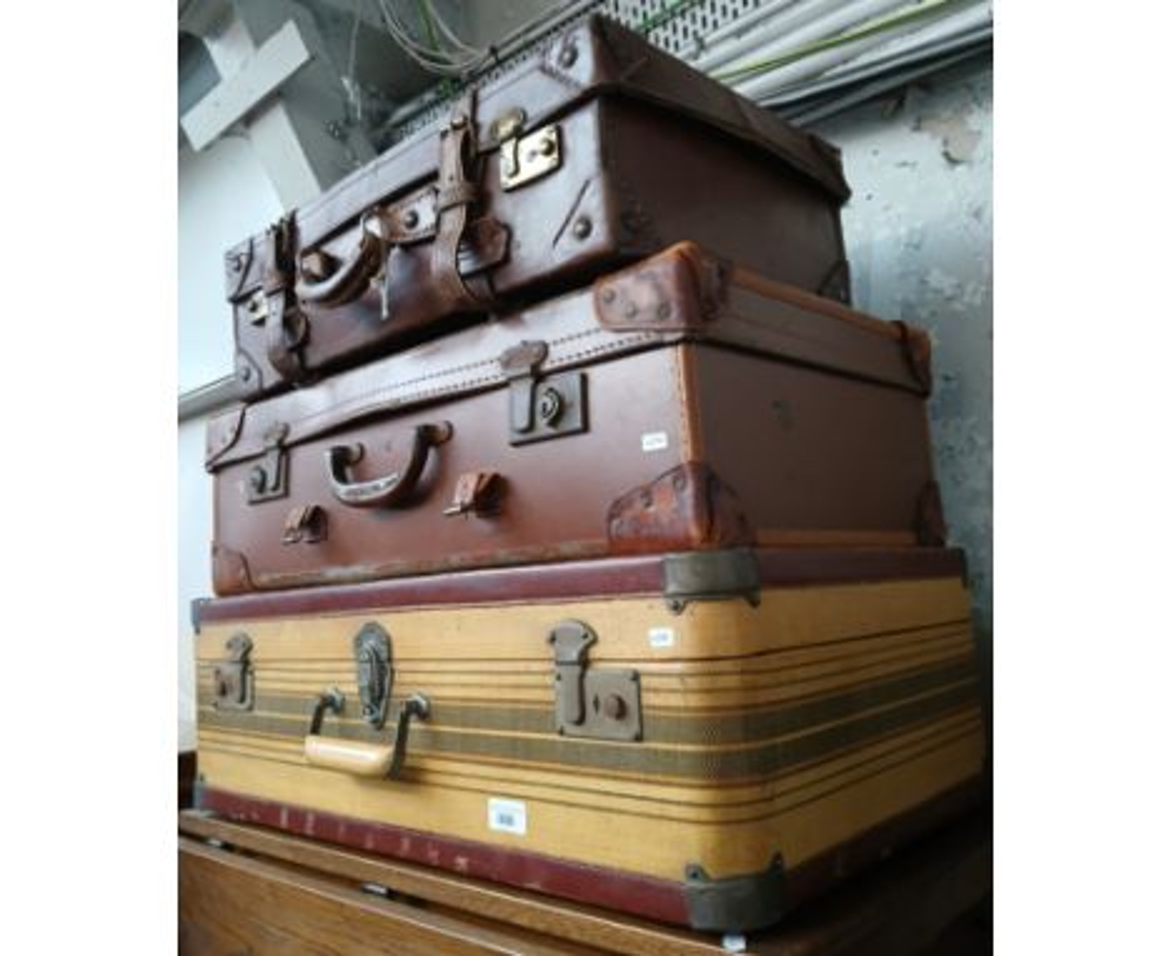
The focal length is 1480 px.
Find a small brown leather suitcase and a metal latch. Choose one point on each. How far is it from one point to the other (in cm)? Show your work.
Small brown leather suitcase: at (586, 436), depth ~ 113.3 cm
Metal latch: at (591, 689), depth ~ 108.6 cm
Difference in the image plane ~ 18.7 cm
Depth difference = 113.3 - 108.6 = 4.7 cm
Total distance = sqrt(difference in the image plane**2 + depth difference**2) = sqrt(18.7**2 + 4.7**2) = 19.3 cm
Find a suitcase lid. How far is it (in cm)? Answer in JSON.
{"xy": [606, 579], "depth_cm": 108.2}
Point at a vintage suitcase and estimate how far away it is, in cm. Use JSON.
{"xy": [604, 722], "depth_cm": 107.7}
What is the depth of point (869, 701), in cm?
117.0
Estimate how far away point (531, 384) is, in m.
1.174
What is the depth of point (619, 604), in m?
1.073
